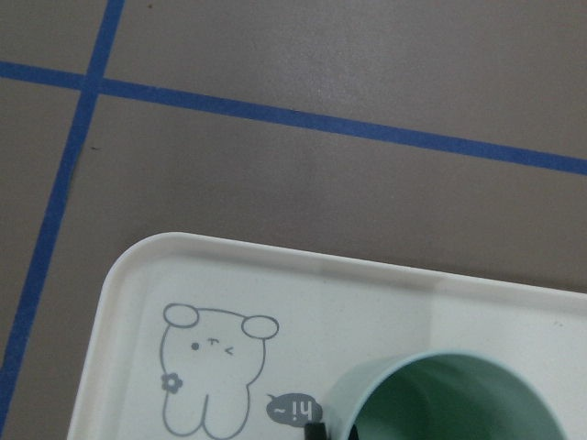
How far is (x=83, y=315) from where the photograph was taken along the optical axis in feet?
0.720

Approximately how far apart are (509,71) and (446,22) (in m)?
0.051

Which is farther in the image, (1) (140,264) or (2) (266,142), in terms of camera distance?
(2) (266,142)

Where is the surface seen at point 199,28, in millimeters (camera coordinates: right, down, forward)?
(-57, -115, 257)

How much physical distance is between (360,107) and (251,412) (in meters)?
0.180

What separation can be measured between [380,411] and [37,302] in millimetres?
184

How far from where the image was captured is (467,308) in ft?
0.756

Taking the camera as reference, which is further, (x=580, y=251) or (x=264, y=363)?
(x=580, y=251)

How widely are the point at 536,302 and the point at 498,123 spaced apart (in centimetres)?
10.8

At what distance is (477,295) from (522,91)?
0.133m

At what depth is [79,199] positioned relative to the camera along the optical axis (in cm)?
23.1

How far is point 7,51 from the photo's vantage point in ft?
0.805

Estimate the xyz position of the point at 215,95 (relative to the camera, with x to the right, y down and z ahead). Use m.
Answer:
(-0.046, -0.072, 0.249)

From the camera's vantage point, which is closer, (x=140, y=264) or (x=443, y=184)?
(x=140, y=264)

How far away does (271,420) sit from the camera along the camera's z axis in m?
0.213

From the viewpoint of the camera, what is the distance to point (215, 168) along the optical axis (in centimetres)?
24.0

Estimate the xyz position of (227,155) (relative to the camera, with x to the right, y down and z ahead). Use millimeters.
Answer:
(-38, -36, 242)

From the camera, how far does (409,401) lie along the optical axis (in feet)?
0.699

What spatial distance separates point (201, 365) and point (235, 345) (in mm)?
20

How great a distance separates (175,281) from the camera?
22.2 centimetres

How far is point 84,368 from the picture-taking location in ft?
0.669
